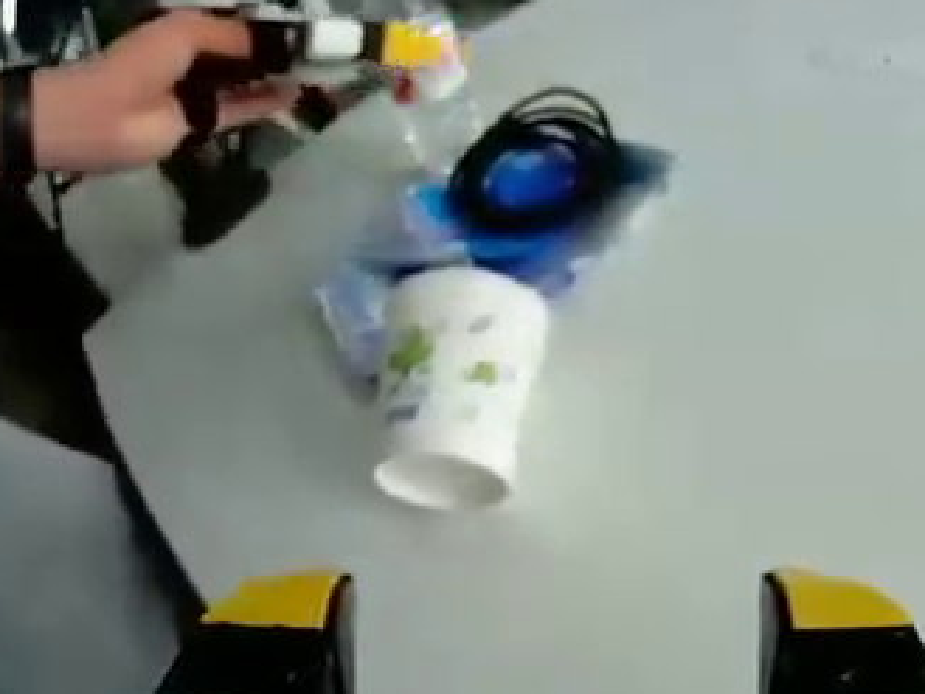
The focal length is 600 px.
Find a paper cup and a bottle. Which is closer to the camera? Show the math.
Paper cup: at (462, 327), depth ≈ 22.8 cm
Bottle: at (437, 110), depth ≈ 40.3 cm
Depths: 22.8 < 40.3
Closer: paper cup
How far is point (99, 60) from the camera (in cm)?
22.5
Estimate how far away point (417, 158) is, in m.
0.45
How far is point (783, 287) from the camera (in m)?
0.27
